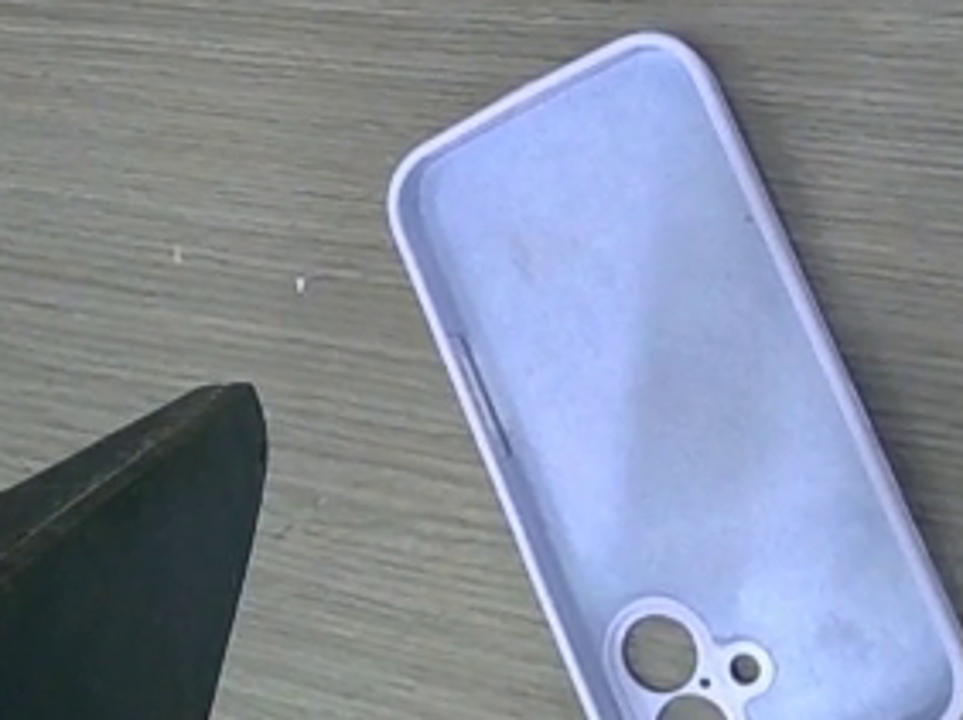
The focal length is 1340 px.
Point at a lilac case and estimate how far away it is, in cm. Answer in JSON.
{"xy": [674, 421], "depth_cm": 27.5}
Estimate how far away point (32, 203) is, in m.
0.333
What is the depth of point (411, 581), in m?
0.297
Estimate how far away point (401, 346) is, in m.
0.300
